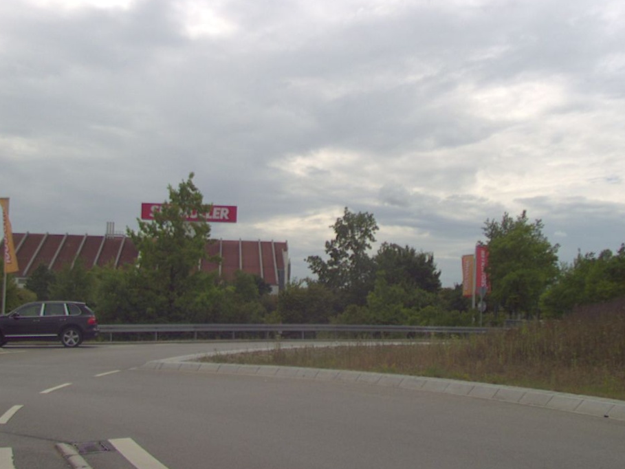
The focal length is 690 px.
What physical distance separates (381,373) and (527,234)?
5380cm

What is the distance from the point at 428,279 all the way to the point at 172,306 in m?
44.4

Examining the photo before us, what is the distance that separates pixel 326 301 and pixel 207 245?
1063 cm

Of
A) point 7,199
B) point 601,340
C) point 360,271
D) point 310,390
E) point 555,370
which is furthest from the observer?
point 360,271

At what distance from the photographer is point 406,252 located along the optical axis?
81.2 meters

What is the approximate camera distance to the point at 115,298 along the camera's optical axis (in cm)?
4105

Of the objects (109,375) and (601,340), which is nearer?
(109,375)

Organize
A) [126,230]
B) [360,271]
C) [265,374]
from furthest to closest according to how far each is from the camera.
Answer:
[360,271]
[126,230]
[265,374]

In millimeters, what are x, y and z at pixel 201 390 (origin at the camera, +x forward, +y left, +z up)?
(12112, 2002, -2732)

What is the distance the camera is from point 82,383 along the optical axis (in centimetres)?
1274

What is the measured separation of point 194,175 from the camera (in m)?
40.4

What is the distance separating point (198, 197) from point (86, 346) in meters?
18.2

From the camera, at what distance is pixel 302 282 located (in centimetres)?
5388

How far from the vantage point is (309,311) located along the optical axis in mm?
47972

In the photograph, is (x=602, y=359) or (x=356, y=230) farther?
(x=356, y=230)

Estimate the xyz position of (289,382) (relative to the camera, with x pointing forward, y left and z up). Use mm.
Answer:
(13706, 468, -2896)

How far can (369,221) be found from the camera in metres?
52.3

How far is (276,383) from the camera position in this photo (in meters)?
13.5

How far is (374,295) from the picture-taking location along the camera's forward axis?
169 feet

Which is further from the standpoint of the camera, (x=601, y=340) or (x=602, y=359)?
(x=601, y=340)

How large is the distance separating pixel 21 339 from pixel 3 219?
14128mm

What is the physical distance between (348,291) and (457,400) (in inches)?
1633

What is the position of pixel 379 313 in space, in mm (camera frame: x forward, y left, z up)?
(43312, -4087, -4884)
